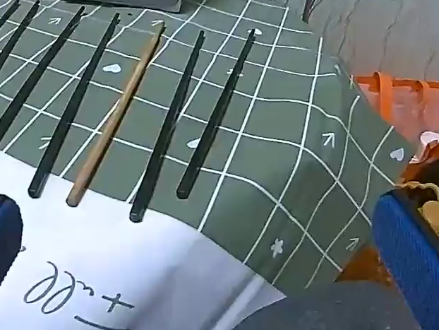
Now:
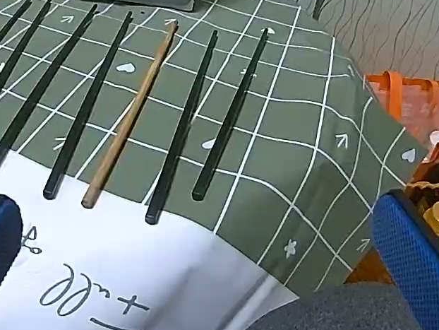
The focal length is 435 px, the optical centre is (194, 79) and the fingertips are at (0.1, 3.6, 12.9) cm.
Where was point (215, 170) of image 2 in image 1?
[200, 169]
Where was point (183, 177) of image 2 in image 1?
[168, 176]
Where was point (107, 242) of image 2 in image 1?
[91, 239]
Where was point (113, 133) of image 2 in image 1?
[99, 132]
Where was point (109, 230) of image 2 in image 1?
[93, 228]
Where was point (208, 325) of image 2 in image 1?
[194, 324]
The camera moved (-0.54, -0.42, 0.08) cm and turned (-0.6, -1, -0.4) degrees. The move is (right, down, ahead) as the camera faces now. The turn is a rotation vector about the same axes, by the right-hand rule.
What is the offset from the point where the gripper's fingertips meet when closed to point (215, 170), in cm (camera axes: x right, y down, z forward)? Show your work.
Same point in image 1: (200, 169)
Lens distortion: small
Corrected for the turn = (200, 169) rotated by (0.6, 1, 0.4) degrees = (207, 164)
Shift in x = 207 - 215 = -8 px, too small to triangulate
Depth ≈ 29.1 cm
Right of the camera = (x - centre x) × depth / focal length = (215 - 194) × 29.1 / 435 = 1.4 cm
Down from the camera = (y - centre y) × depth / focal length = (170 - 79) × 29.1 / 435 = 6.1 cm
From the fingertips = (right, down, depth) - fingertips = (1.4, 6.1, 29.1) - (0.1, 3.6, 12.9) = (1.3, 2.5, 16.2) cm
Between the fingers? no
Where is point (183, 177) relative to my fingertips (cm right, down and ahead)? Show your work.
Same point in image 1: (168, 176)
Lens distortion: small
Corrected for the turn = (168, 176) rotated by (0.6, 1, 0.4) degrees = (175, 171)
Shift in x = 175 - 183 = -8 px, too small to triangulate
Depth ≈ 28.3 cm
Right of the camera = (x - centre x) × depth / focal length = (183 - 194) × 28.3 / 435 = -0.7 cm
Down from the camera = (y - centre y) × depth / focal length = (177 - 79) × 28.3 / 435 = 6.4 cm
From the fingertips = (right, down, depth) - fingertips = (-0.7, 6.4, 28.3) - (0.1, 3.6, 12.9) = (-0.8, 2.8, 15.4) cm
Between the fingers? no
